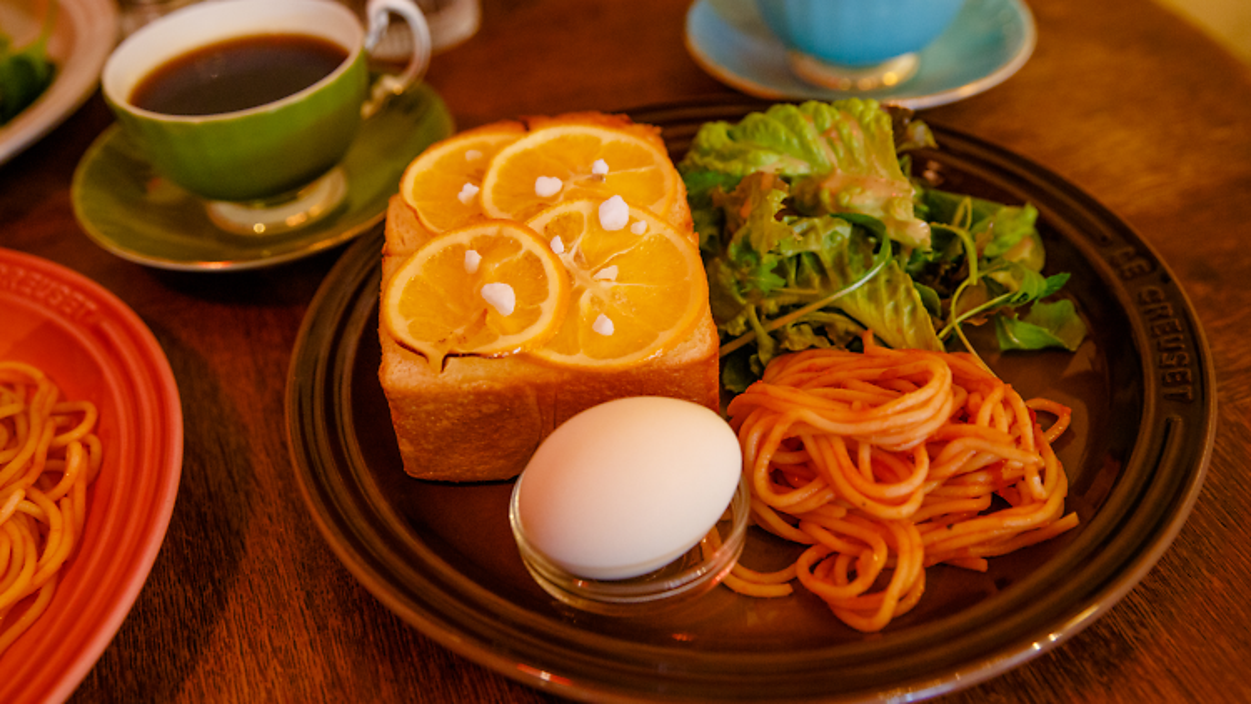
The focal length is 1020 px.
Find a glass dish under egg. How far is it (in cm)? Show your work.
Position in the image: (648, 584)
Opposite edges: (536, 581), (741, 553)
Size in pixels = sqrt((741 - 536)^2 + (581 - 553)^2) = 207 px
Real size: about 5.2 cm
Distance = focal length * real size / size in pixels = 1020 * 5.2 / 207 = 25.6 cm
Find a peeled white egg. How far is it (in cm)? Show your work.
Position in the image: (628, 486)
Opposite edges: (524, 531), (736, 439)
Size in pixels = sqrt((736 - 524)^2 + (531 - 439)^2) = 231 px
Real size: about 5.6 cm
Distance = focal length * real size / size in pixels = 1020 * 5.6 / 231 = 24.7 cm
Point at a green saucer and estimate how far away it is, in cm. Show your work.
Position in the image: (200, 242)
Opposite edges: (84, 229), (451, 132)
Size in pixels = sqrt((451 - 84)^2 + (229 - 132)^2) = 380 px
Real size: about 14.2 cm
Distance = focal length * real size / size in pixels = 1020 * 14.2 / 380 = 38.1 cm
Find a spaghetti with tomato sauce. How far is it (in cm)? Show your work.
Position in the image: (891, 474)
Opposite edges: (751, 481), (1058, 464)
Size in pixels = sqrt((1058 - 751)^2 + (481 - 464)^2) = 307 px
Real size: about 8.3 cm
Distance = focal length * real size / size in pixels = 1020 * 8.3 / 307 = 27.6 cm
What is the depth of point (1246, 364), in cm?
30.4
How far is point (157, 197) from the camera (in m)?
0.389
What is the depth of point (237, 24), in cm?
38.7
